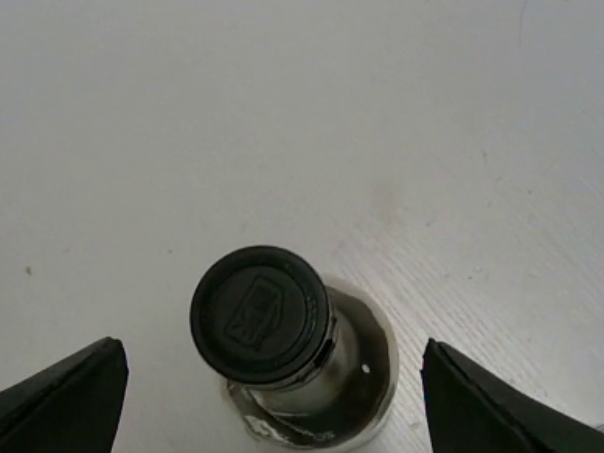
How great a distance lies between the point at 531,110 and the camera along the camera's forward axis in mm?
407

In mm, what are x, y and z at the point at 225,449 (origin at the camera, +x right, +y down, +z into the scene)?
(-46, 136, 358)

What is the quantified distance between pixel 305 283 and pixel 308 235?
0.877ft

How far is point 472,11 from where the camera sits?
43.8 centimetres

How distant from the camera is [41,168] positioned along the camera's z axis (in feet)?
1.46

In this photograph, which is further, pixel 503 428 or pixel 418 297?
pixel 418 297

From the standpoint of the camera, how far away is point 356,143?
1.365ft

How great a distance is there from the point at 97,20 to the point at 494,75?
0.30 m

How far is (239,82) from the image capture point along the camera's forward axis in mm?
445

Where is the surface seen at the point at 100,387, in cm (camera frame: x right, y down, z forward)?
(-4.4, 3.5, 12.9)

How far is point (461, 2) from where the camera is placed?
0.44 m

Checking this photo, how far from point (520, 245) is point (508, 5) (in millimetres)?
175

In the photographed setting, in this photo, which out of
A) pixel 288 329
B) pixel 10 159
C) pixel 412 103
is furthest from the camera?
pixel 10 159

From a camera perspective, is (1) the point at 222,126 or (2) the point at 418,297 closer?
(2) the point at 418,297

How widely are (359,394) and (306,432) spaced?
0.82 inches

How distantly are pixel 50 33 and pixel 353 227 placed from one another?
0.29m

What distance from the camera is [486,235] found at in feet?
1.25

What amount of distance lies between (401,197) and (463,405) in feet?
0.96

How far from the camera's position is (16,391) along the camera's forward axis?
10.6cm

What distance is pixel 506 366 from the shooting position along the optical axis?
13.92 inches

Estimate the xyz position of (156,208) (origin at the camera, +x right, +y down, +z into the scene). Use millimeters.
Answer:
(-100, -12, 420)

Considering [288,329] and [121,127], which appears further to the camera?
[121,127]

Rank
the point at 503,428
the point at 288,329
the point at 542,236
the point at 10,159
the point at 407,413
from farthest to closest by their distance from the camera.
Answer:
the point at 10,159 > the point at 542,236 > the point at 407,413 > the point at 288,329 > the point at 503,428
